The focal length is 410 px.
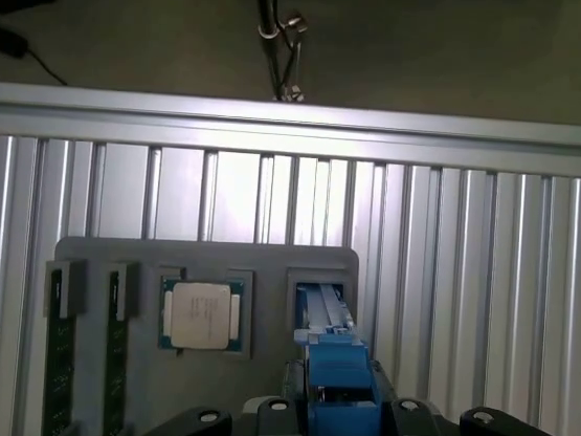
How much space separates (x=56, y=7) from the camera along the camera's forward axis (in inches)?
43.85

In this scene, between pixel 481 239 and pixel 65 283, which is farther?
pixel 481 239

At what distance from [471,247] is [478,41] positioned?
1.056 meters

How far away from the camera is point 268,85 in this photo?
3.641ft

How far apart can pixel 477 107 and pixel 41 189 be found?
3.640ft

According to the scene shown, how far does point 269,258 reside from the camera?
278 mm

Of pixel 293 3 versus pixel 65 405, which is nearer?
pixel 65 405

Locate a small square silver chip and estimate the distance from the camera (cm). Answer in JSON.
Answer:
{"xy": [204, 314], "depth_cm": 26.4}

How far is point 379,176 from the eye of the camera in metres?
0.290

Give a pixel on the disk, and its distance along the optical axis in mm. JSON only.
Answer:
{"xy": [338, 371], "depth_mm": 108}

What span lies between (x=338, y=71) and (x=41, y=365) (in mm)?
1010

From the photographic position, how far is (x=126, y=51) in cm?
111.1

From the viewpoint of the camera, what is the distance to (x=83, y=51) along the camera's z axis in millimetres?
1111

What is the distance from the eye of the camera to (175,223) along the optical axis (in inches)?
11.34

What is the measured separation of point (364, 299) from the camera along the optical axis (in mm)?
286

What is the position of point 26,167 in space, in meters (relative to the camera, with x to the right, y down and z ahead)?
(-0.184, -0.036, 0.290)

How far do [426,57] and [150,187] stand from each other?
1040 mm

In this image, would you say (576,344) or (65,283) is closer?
(65,283)

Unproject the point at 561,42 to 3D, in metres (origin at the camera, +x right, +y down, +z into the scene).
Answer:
(0.766, -0.495, 1.126)
